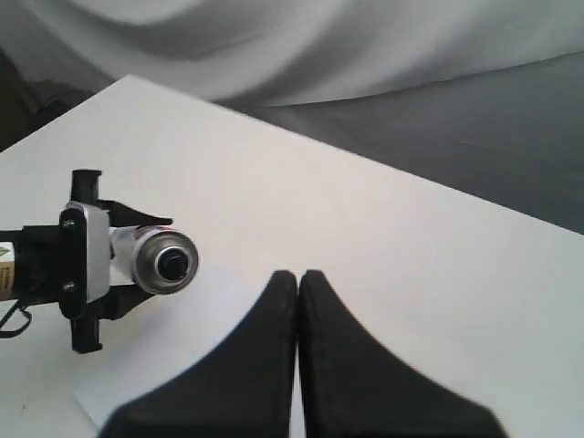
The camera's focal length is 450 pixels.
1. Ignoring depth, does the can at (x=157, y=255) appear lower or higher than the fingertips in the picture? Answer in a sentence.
The can at (x=157, y=255) is higher in the picture.
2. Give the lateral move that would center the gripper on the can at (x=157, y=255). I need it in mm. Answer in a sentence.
The TCP must translate sideways to align with the can at (x=157, y=255), by 116mm left.
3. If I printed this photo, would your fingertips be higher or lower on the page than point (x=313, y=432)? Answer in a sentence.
In the photo, the fingertips appear higher than point (x=313, y=432).
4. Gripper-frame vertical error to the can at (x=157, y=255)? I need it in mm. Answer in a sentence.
For the arm to point straight at the can at (x=157, y=255), its up/down shift in the gripper's own frame is 110mm down.
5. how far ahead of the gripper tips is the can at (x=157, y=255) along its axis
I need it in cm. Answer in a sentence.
Projected onto the approach axis, the distance from the fingertips to the can at (x=157, y=255) comes to 25.4cm.
